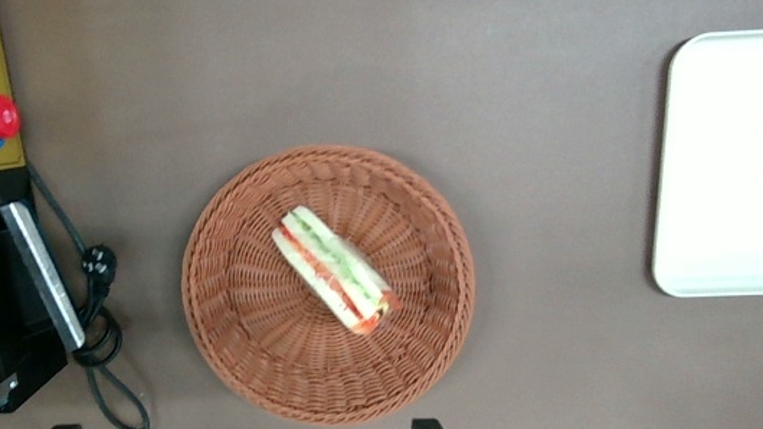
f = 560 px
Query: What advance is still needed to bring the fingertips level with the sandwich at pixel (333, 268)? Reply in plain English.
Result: The axial distance from the jaws to the sandwich at pixel (333, 268) is 14.2 in.
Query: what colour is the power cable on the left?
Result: black
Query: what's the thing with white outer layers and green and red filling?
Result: It's a sandwich.
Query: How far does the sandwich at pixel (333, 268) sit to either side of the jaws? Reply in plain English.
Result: The left/right displacement of the sandwich at pixel (333, 268) relative to the tool tip is 1.0 in right.
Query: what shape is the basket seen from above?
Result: round
